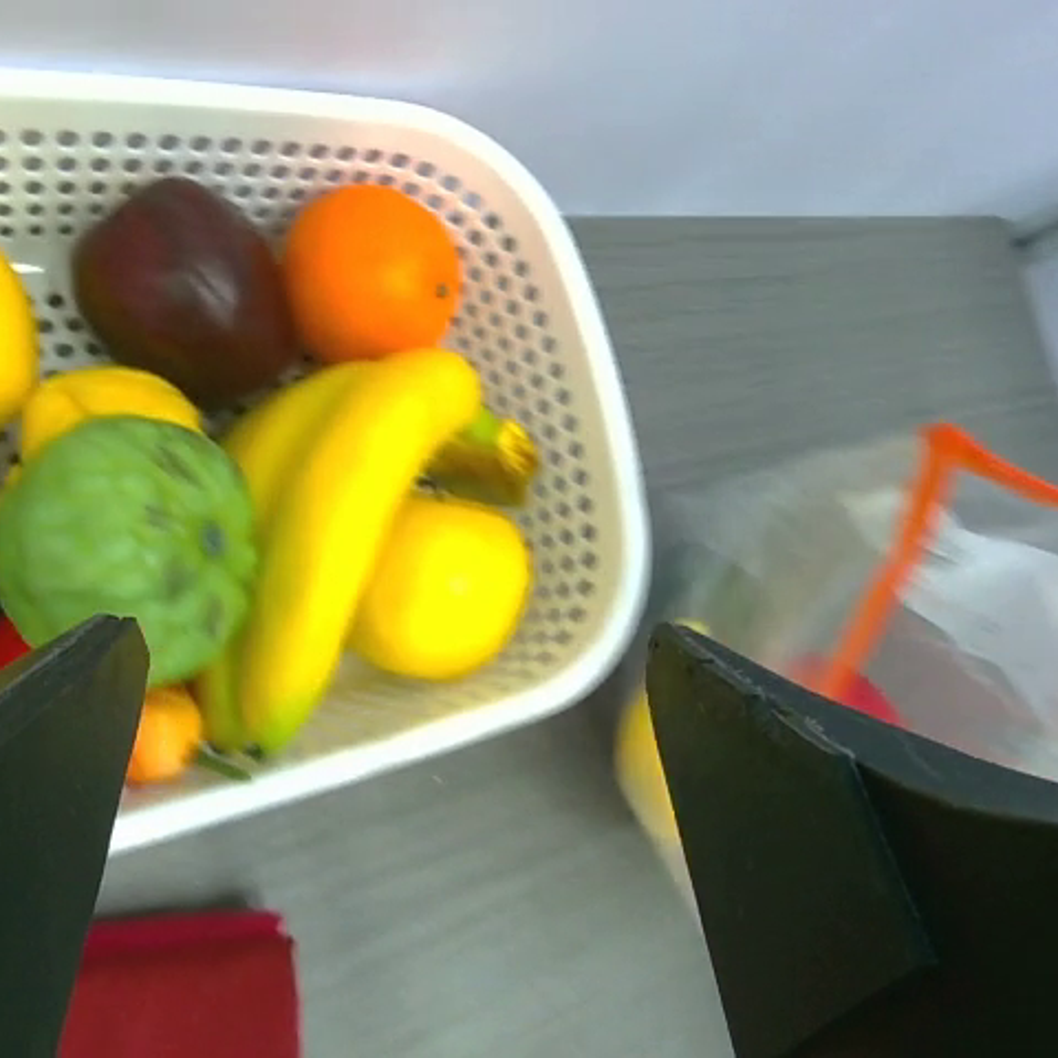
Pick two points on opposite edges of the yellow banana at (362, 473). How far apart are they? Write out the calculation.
Physical size ~ 13.5 cm
Edges: (238, 699), (431, 348)
Size in pixels = sqrt((431 - 238)**2 + (699 - 348)**2) = 401 px
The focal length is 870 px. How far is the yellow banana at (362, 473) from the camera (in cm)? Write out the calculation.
Distance from the camera = focal length * physical size / size in pixels = 870 * 13.5 / 401 = 29.3 cm
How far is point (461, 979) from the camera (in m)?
0.365
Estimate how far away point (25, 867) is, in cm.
10.3
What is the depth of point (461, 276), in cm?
38.9
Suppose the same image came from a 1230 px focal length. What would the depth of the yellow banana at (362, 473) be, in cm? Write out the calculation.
Distance from the camera = focal length * physical size / size in pixels = 1230 * 13.5 / 401 = 41.4 cm
